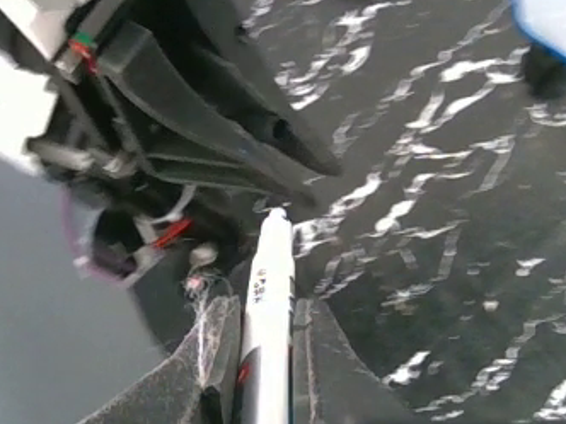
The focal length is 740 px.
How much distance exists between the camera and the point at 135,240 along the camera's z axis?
64.6 cm

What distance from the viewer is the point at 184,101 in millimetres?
289

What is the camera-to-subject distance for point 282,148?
1.076ft

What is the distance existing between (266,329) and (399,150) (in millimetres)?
427

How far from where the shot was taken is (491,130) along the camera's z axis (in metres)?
0.510

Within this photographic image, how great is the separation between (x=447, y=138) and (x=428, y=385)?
6.88 inches

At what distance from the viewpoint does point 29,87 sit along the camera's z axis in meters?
0.520

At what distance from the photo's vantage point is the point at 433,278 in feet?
1.620

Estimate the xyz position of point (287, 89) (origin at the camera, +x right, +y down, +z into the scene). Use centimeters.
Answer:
(0.4, -10.2, 62.1)

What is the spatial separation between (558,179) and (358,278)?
15.1 centimetres

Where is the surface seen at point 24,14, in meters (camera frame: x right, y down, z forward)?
(-0.087, -0.067, 0.254)

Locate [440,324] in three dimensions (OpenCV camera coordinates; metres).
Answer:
(0.104, 0.074, 0.480)

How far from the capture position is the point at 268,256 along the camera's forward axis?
166 mm

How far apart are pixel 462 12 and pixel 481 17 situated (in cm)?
1.7

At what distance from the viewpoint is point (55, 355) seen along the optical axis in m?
0.653

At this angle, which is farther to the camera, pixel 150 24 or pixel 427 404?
pixel 427 404

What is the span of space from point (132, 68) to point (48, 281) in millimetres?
472

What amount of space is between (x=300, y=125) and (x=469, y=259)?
0.207 m

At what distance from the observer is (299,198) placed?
34.0 cm

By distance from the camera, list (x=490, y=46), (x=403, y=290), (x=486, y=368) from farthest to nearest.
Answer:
(x=490, y=46), (x=403, y=290), (x=486, y=368)

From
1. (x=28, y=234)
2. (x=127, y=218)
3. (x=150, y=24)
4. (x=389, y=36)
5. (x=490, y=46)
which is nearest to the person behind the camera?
(x=150, y=24)

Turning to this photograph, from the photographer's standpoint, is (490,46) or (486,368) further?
(490,46)

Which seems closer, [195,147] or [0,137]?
[195,147]
